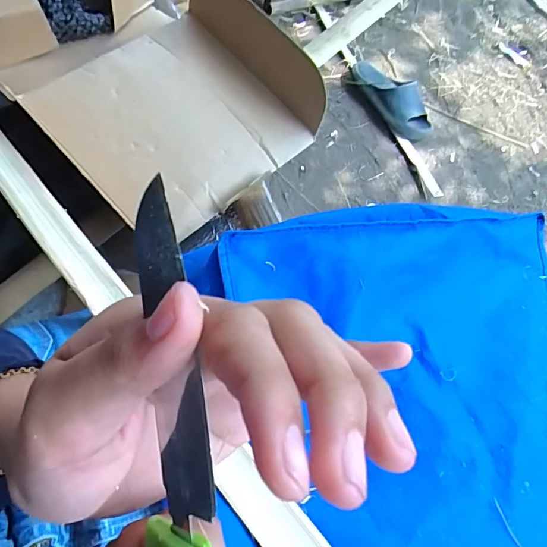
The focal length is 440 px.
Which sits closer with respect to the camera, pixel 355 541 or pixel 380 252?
pixel 355 541

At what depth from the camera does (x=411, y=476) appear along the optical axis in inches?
12.48

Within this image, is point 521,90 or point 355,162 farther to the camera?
point 521,90

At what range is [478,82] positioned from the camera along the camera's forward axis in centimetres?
132.4

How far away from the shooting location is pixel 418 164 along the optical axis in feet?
3.871

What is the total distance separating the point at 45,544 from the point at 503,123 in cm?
143.3

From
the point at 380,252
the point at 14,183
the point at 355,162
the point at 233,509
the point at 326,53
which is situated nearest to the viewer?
the point at 233,509

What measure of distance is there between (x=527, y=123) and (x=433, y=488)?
4.271 feet

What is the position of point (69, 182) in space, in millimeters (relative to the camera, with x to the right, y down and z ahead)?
(-232, -104, 498)

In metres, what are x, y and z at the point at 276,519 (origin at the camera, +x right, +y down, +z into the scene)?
(0.002, 0.164, 0.291)

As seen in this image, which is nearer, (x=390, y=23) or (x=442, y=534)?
(x=442, y=534)

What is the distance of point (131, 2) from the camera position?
0.595 meters

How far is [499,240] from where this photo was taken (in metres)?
0.425

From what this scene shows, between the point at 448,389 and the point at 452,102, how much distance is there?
1179mm

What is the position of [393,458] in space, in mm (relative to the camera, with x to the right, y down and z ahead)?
(29, 44, 104)

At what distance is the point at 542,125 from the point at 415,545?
53.52 inches

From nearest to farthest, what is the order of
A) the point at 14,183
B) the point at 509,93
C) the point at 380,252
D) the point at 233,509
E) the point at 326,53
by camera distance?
the point at 233,509 < the point at 380,252 < the point at 14,183 < the point at 326,53 < the point at 509,93

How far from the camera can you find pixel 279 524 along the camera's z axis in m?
0.290

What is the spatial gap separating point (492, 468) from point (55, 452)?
32.3cm

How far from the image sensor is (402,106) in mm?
1202

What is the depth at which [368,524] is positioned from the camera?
0.297 meters

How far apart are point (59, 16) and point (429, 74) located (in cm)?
110.5

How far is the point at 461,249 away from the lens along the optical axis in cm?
39.3
